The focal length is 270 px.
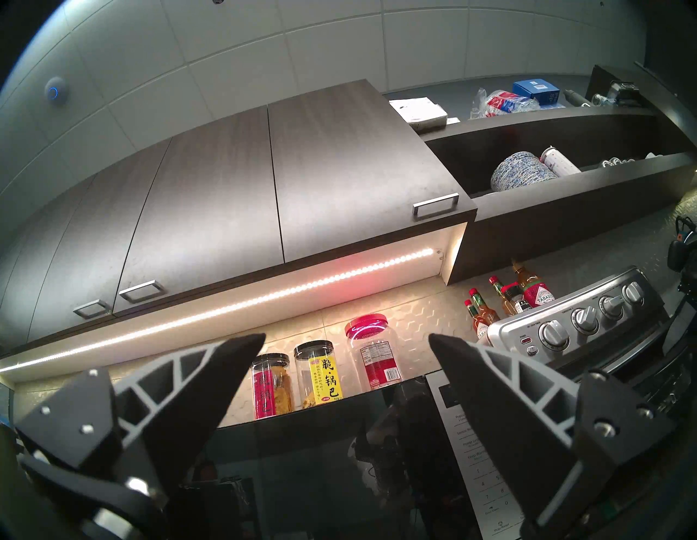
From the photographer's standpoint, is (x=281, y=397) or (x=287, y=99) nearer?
(x=281, y=397)

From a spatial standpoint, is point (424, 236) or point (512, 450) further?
point (424, 236)

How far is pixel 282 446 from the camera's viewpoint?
336mm

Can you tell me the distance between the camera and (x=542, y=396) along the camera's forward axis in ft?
0.21

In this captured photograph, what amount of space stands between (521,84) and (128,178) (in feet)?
5.68

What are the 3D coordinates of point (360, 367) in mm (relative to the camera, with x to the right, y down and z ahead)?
(35, 240, 631)

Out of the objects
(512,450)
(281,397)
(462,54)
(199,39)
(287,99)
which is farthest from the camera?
(462,54)

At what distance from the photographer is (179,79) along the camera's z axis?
136.7cm

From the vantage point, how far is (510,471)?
0.06 m

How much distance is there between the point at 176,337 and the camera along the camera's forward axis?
763 millimetres

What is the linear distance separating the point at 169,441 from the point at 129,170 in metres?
1.32

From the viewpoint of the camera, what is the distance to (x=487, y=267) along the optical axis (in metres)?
0.83

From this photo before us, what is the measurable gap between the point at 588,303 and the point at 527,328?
0.13 m

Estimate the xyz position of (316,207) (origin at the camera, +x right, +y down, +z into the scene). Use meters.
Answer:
(-0.074, -0.153, 0.658)

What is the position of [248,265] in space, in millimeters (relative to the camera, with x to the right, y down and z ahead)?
(-221, -8, 590)

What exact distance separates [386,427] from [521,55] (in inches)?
104.49

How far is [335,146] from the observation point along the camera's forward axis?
31.25 inches

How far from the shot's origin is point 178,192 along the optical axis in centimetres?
79.3

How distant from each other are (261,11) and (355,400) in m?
1.89

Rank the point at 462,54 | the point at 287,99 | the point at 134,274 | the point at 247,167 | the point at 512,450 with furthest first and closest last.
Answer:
the point at 462,54 > the point at 287,99 > the point at 247,167 > the point at 134,274 > the point at 512,450

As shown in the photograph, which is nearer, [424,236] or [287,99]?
[424,236]

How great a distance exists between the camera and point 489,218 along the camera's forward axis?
0.63 meters

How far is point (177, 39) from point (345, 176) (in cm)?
150.1
